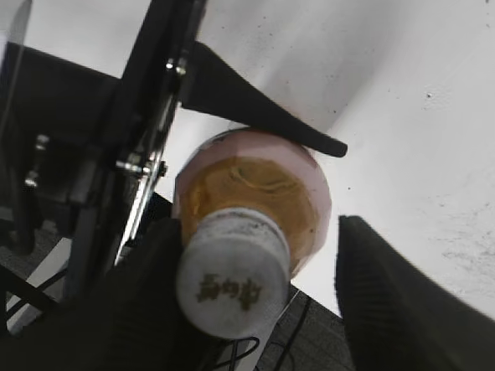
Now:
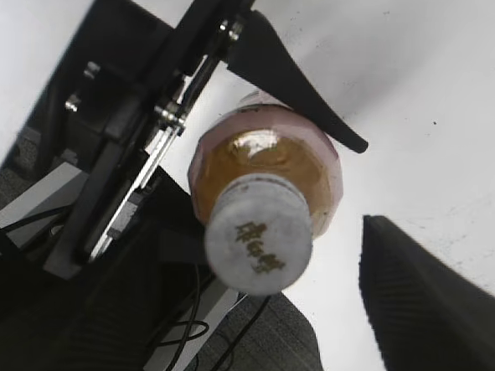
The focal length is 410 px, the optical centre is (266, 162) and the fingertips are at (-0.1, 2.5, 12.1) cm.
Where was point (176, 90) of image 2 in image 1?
[137, 137]
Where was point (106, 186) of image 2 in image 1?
[91, 248]
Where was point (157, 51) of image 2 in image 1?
[106, 107]
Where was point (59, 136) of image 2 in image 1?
[31, 210]
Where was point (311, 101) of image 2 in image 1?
[276, 117]
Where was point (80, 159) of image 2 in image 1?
[59, 228]
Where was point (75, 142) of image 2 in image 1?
[50, 213]
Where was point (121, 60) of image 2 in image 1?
[71, 125]
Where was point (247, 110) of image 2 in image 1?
[216, 139]
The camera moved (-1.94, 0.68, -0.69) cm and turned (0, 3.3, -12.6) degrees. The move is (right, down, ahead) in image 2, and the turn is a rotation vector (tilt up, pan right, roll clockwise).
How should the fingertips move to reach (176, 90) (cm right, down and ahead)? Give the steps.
Match in image 1: (137, 137)
Lens distortion: small
Without the rotation = (137, 137) rotated by (0, -3.3, 12.6) degrees = (120, 106)
Parallax in x = 120 − 176 = -56 px
Pixels from centre = 120 − 266 = -146 px
Depth = (focal length × move right − pixels from centre × move ahead) / parallax = (410 × (-1.94) − (-146) × (-0.69)) / (-56) = (-795.4 − 100.74) / (-56) = -896.14 / (-56) = 16.0 cm
Right of the camera = (x − centre x) × depth / focal length = (176 − 266) × 16.0 / 410 = -3.5 cm
Down from the camera = (y − centre y) × depth / focal length = (90 − 162) × 16.0 / 410 = -2.8 cm
From the fingertips = (right, down, depth) − fingertips = (-3.5, -2.8, 16.0) − (-0.1, 2.5, 12.1) = (-3.4, -5.3, 3.9) cm
Between the fingers? no
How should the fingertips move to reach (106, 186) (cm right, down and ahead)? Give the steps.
Match in image 1: (91, 248)
Lens distortion: small
Without the rotation = (91, 248) rotated by (0, -3.3, 12.6) degrees = (47, 206)
Parallax in x = 47 − 106 = -59 px
Pixels from centre = 47 − 266 = -219 px
Depth = (focal length × move right − pixels from centre × move ahead) / parallax = (410 × (-1.94) − (-219) × (-0.69)) / (-59) = (-795.4 − 151.11) / (-59) = -946.51 / (-59) = 16.0 cm
Right of the camera = (x − centre x) × depth / focal length = (106 − 266) × 16.0 / 410 = -6.2 cm
Down from the camera = (y − centre y) × depth / focal length = (186 − 162) × 16.0 / 410 = 0.9 cm
From the fingertips = (right, down, depth) − fingertips = (-6.2, 0.9, 16.0) − (-0.1, 2.5, 12.1) = (-6.1, -1.6, 3.9) cm
Between the fingers? no
